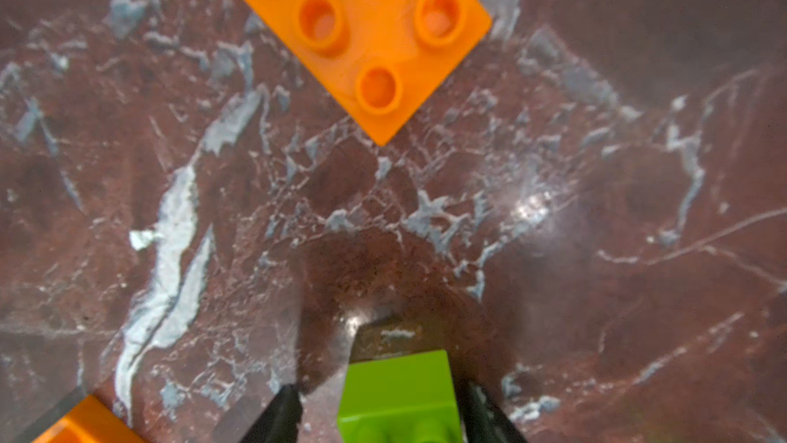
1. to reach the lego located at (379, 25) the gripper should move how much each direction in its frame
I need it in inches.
left 0.0, up 3.7, forward 0.3
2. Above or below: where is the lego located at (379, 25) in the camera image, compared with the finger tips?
above
